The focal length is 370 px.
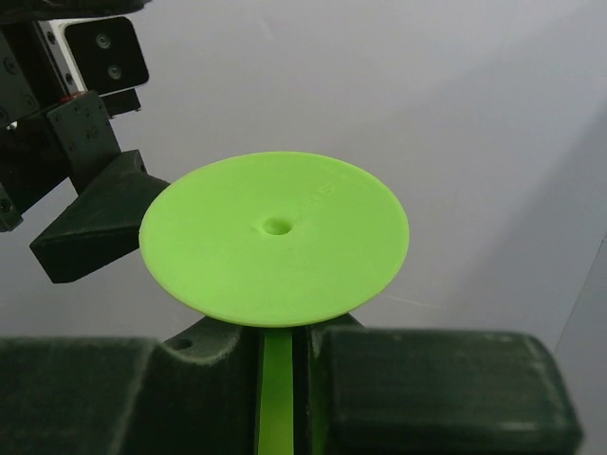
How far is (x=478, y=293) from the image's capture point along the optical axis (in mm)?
627

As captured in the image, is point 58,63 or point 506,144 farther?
point 506,144

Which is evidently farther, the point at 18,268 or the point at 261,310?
the point at 18,268

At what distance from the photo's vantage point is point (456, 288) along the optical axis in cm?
61.7

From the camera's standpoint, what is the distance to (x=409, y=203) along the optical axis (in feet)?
1.834

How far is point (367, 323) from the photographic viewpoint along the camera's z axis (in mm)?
612

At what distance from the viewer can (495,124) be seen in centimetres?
54.1

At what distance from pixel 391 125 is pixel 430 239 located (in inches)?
7.38

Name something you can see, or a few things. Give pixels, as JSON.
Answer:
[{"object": "lime green wine glass", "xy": [276, 237]}]

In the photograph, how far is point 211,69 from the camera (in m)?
0.468

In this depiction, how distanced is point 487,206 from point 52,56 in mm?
573

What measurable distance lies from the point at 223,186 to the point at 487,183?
549 millimetres

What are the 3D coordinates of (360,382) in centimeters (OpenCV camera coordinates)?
(0.5, 1.3, 3.1)

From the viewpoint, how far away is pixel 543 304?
0.655 metres

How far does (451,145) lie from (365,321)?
0.304 m

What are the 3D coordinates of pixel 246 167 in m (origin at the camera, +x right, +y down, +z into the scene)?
(-0.019, -0.021, 0.122)

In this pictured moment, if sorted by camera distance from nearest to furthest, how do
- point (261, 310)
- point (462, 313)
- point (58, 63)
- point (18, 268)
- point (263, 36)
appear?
point (261, 310), point (58, 63), point (263, 36), point (18, 268), point (462, 313)

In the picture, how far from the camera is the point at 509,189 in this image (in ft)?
1.890
